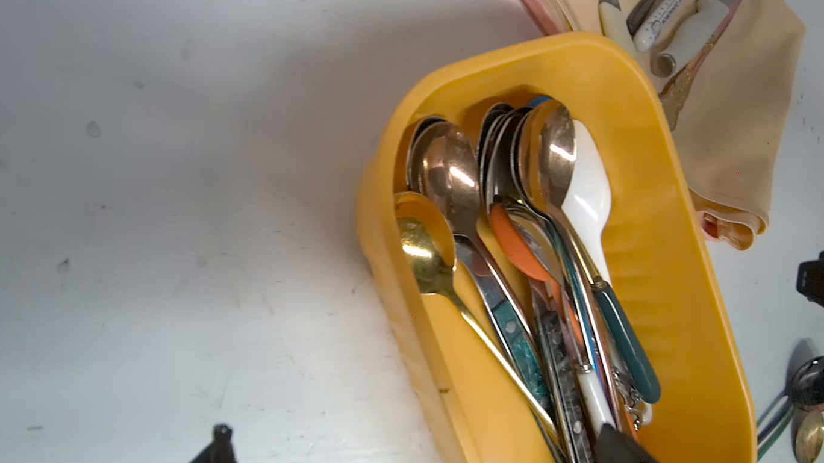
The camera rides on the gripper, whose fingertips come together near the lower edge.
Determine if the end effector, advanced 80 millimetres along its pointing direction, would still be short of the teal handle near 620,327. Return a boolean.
True
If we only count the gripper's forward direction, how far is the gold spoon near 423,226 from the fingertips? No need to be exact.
10 centimetres.
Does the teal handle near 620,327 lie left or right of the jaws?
Right.
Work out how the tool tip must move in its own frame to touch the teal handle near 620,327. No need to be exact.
12 centimetres right, 7 centimetres down, 12 centimetres forward.
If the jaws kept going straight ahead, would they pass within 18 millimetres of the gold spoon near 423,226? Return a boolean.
True
